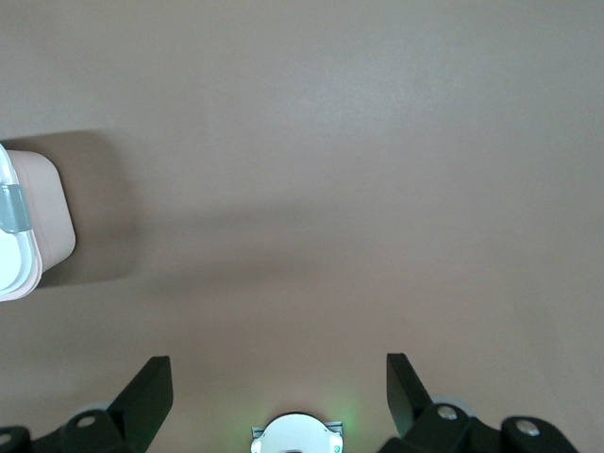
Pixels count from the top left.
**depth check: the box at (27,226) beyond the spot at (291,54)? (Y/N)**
N

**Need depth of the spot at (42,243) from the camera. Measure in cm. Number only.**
54.1

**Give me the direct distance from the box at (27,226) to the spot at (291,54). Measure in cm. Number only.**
46.4

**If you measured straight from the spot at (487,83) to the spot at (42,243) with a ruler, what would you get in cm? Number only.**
74.0

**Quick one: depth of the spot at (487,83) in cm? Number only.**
59.3

